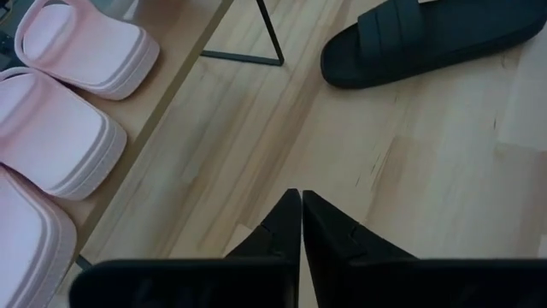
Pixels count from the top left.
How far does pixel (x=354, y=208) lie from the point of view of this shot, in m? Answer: 0.301 meters
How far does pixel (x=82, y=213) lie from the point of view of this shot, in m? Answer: 0.214 meters
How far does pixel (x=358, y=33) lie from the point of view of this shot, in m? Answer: 0.339 meters
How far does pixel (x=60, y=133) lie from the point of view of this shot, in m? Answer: 0.234 meters
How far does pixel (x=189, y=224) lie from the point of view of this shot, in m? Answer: 0.364 meters
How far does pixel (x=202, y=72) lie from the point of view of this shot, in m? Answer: 0.479 meters
